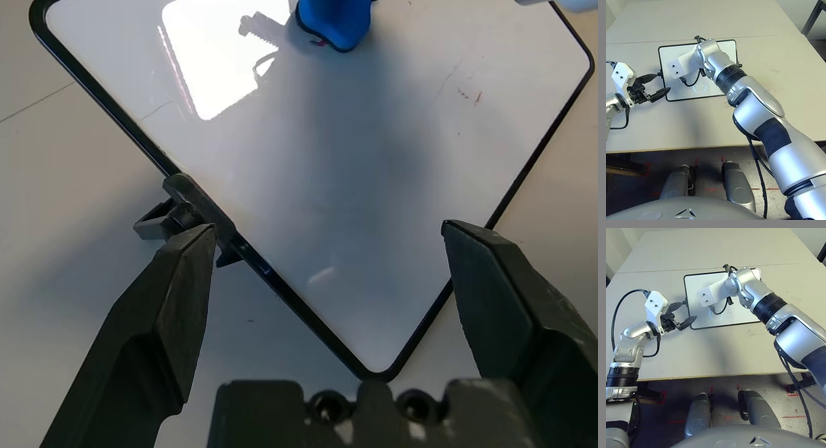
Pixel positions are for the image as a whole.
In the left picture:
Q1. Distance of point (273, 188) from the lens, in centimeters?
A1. Approx. 9.0 cm

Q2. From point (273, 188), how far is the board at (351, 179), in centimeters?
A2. Approx. 2.3 cm

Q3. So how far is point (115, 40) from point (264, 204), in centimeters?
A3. Approx. 4.4 cm

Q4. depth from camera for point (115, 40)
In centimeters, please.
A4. Approx. 7.6 cm

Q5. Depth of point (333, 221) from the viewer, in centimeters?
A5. Approx. 9.8 cm

